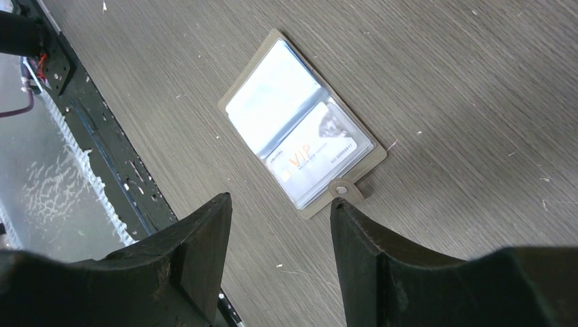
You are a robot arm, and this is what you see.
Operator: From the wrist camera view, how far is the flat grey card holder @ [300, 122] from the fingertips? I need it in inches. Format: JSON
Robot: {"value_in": 5.5}
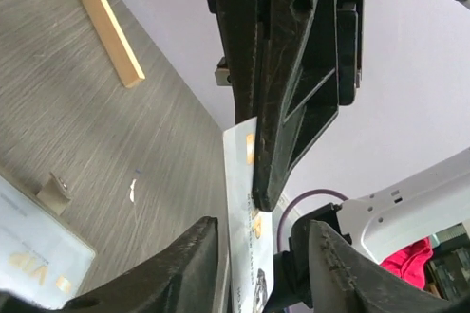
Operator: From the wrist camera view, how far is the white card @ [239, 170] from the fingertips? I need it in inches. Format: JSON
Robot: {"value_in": 0.9}
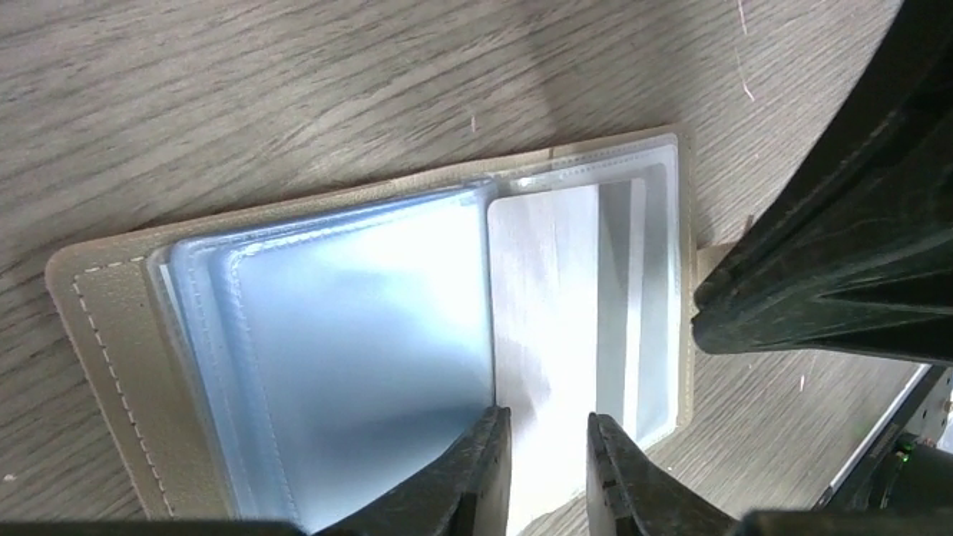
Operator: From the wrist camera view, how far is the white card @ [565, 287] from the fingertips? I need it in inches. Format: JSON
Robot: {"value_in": 1.5}
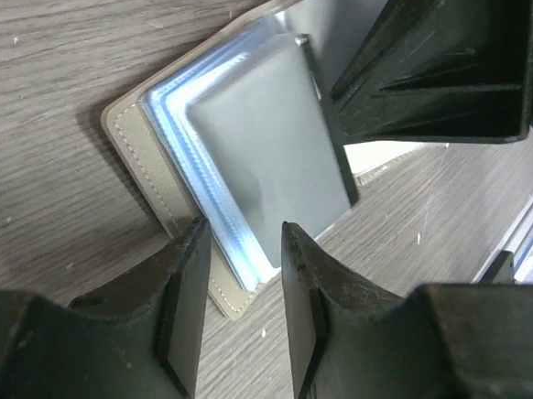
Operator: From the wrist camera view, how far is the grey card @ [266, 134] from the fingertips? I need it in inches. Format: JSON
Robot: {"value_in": 1.4}
